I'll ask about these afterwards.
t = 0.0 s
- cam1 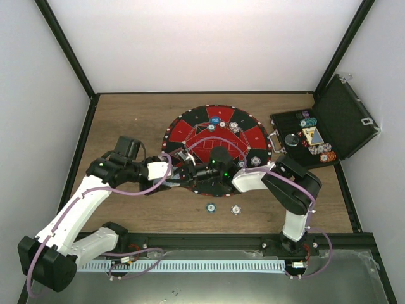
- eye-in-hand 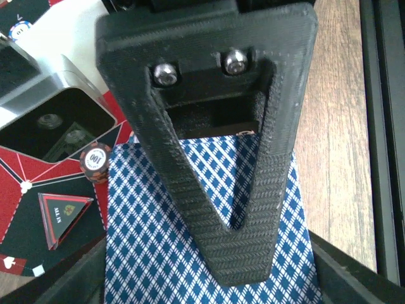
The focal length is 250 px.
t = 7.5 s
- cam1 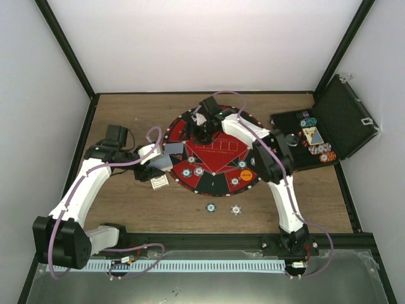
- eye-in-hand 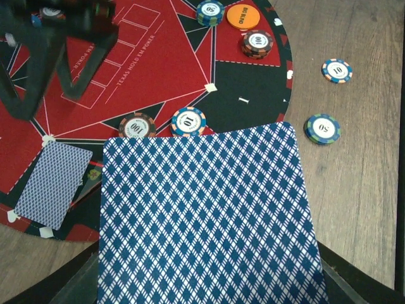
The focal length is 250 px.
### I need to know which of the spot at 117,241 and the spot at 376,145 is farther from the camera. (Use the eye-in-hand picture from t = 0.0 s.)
The spot at 376,145

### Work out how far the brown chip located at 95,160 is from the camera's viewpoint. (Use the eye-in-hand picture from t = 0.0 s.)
About 28.0 cm

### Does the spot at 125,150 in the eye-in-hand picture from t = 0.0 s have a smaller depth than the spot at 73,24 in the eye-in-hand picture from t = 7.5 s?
Yes

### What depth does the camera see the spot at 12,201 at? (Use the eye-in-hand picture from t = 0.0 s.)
About 30.7 cm

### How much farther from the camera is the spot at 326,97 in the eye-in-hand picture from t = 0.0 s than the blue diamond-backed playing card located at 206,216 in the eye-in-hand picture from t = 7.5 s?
21.9 cm

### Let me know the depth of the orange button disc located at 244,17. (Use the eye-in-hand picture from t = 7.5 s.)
About 36.2 cm

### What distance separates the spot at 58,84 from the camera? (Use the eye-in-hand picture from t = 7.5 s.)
About 31.8 cm

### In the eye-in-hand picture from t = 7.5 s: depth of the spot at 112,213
About 7.2 cm

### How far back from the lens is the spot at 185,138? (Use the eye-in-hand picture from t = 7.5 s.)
About 8.2 cm

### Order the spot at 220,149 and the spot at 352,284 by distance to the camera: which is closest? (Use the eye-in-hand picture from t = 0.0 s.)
The spot at 352,284

